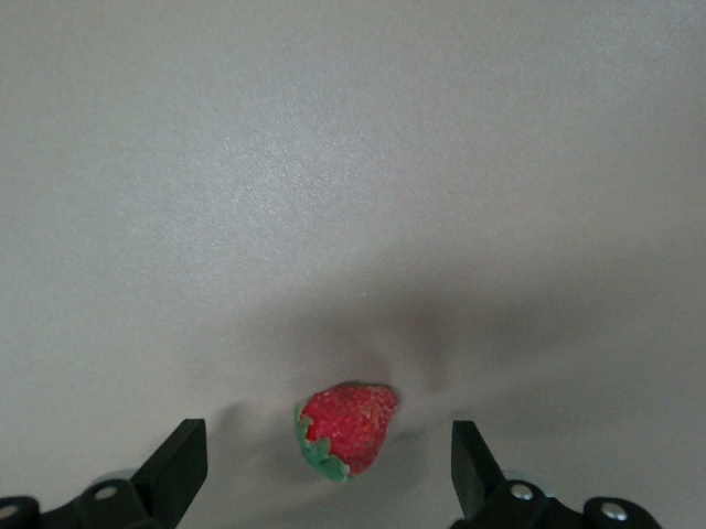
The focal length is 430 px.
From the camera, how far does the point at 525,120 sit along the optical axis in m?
0.15

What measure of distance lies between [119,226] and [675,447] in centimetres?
22.5

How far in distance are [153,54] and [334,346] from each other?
0.415 feet

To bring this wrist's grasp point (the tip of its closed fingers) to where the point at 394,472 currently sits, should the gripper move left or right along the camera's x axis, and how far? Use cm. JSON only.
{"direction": "right", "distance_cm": 2.5}

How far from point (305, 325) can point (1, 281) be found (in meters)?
0.12

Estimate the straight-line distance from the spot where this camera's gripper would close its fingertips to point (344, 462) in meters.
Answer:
0.03

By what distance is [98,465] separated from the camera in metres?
0.16

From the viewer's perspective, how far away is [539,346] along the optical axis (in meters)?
0.16

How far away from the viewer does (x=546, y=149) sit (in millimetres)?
155

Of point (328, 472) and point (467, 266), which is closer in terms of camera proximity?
point (328, 472)

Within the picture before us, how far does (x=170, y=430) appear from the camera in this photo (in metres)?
0.16

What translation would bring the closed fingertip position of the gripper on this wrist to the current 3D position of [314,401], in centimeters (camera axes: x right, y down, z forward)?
(-0.4, -1.7, -1.9)

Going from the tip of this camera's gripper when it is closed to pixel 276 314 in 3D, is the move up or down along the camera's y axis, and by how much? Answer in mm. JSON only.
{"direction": "up", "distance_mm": 45}

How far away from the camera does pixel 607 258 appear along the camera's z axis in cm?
15.6

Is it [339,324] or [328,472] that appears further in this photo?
[339,324]

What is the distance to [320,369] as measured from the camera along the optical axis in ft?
0.53

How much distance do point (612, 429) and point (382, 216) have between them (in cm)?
11.8

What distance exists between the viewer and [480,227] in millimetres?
157

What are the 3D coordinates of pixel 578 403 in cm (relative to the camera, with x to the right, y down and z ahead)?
(8.3, 5.1, 15.9)

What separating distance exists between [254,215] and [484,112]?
9.2 cm

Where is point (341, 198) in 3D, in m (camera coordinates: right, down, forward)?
(-0.005, -0.026, 0.157)

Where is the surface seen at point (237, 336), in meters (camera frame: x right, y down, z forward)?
(-0.044, 0.025, 0.160)

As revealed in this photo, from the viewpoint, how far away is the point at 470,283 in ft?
0.52

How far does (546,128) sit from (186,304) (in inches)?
5.81

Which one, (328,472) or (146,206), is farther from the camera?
(146,206)
